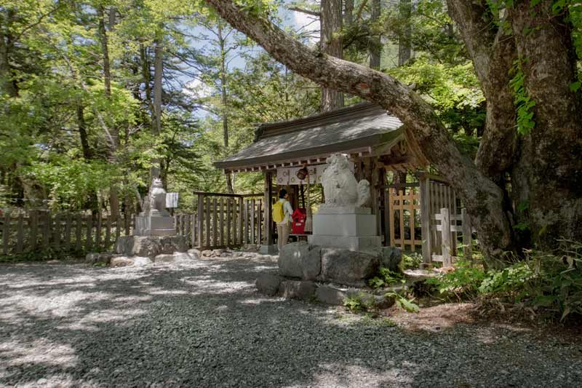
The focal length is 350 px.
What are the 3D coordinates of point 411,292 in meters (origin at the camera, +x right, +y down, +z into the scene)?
(1.63, 1.33, 4.69)

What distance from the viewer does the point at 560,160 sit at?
4023 millimetres

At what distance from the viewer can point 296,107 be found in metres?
15.2

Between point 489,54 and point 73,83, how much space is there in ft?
37.2

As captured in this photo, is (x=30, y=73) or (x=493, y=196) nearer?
(x=493, y=196)

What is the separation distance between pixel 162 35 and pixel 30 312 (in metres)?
13.3

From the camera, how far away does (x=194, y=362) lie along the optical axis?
275 centimetres

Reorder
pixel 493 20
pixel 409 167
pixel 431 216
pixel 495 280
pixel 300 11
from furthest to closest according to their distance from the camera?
pixel 300 11 > pixel 409 167 > pixel 431 216 > pixel 493 20 > pixel 495 280

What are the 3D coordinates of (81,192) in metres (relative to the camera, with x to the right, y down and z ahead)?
(-7.15, -0.05, 11.81)

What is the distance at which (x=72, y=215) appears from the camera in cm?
1025

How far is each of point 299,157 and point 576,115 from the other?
5750 millimetres

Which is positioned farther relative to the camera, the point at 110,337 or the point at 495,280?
the point at 495,280

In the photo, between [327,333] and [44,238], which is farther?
[44,238]

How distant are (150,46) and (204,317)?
50.9 feet

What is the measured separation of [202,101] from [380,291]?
1635 cm

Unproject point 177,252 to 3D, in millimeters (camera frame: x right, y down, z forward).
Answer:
(-3144, 1618, 9609)

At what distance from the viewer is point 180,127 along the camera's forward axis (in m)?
17.6

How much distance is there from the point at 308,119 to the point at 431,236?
224 inches

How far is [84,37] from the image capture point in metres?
11.6

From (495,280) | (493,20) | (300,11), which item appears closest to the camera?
(495,280)

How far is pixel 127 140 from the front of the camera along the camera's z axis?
1580 centimetres

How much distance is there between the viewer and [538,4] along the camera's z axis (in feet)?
12.9

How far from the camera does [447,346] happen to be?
303cm
